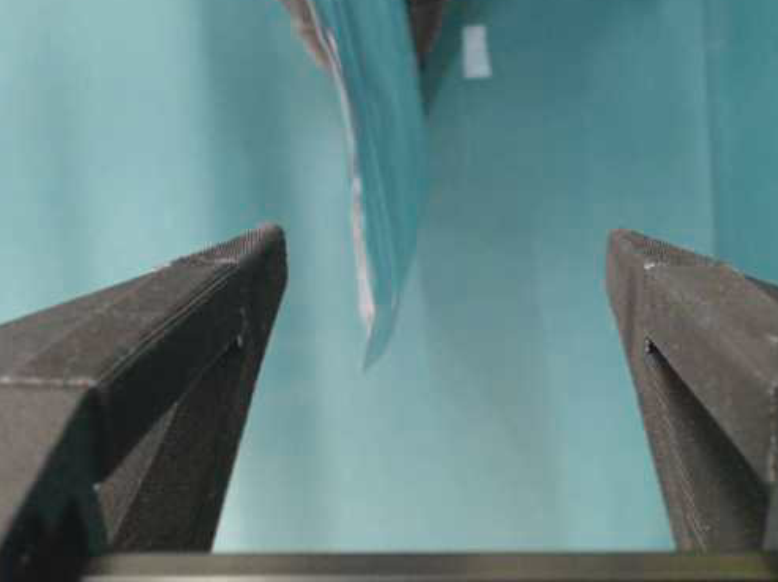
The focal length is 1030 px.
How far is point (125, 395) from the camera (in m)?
0.100
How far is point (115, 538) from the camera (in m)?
0.111
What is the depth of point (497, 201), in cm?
37.4
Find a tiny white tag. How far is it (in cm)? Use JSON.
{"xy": [475, 33], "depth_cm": 36.5}
